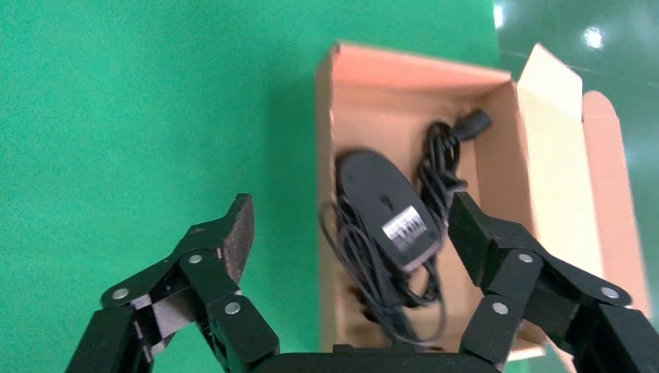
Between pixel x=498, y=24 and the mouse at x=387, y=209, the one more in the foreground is the mouse at x=387, y=209.
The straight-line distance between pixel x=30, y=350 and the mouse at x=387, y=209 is 10 inches.
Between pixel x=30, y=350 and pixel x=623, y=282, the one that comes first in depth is pixel x=30, y=350.
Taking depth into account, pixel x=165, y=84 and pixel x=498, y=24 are 15 inches apart.
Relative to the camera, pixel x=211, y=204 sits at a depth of 10 inches.
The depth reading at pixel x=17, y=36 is 9 inches.
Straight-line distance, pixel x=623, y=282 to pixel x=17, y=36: 24 inches.
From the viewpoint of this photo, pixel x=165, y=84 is 10 inches away.
